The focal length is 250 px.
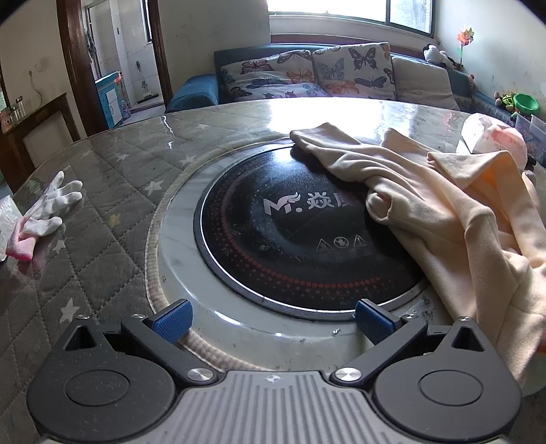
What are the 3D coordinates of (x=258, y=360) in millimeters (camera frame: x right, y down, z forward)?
(-9, 69, 132)

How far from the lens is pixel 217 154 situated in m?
0.297

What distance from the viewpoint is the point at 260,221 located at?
21.3cm

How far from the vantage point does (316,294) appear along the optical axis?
0.162m

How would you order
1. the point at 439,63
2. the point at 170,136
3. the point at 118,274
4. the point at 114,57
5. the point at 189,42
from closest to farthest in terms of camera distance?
1. the point at 118,274
2. the point at 170,136
3. the point at 189,42
4. the point at 439,63
5. the point at 114,57

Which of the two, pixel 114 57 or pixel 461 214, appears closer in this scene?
pixel 461 214

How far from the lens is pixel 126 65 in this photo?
2801mm

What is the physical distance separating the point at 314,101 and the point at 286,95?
1022mm

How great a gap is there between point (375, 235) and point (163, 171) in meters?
0.242

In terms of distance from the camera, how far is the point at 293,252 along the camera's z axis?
188mm

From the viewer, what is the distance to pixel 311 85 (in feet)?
4.522

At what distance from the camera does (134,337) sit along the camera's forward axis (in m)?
0.075

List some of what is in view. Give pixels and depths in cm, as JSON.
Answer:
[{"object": "blue sofa", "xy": [198, 91], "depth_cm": 102.0}]

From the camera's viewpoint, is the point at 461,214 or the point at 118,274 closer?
the point at 461,214

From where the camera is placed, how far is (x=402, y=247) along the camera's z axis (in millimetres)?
185

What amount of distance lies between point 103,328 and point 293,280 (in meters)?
0.123

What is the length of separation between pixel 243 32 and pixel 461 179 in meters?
1.818

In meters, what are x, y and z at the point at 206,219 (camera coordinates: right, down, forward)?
(-0.060, -0.018, 0.217)
